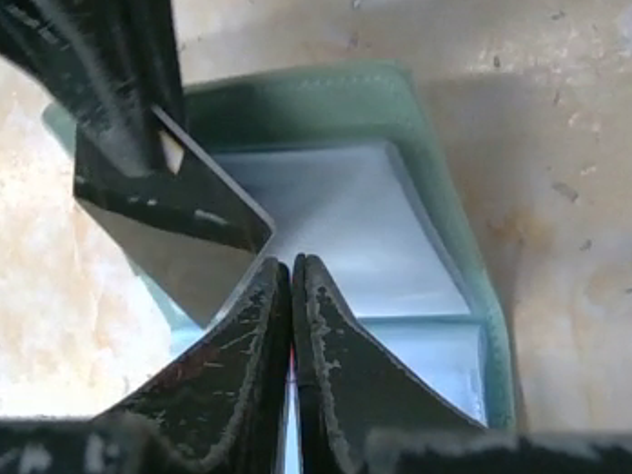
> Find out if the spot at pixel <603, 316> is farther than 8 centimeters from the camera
yep
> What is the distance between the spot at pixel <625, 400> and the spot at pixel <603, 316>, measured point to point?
2.0 centimeters
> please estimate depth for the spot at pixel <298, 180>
16.8 centimeters
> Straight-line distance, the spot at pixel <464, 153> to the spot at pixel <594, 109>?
3.3 centimeters
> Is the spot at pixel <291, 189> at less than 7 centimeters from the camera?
nope
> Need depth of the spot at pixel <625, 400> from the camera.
18.6 centimeters
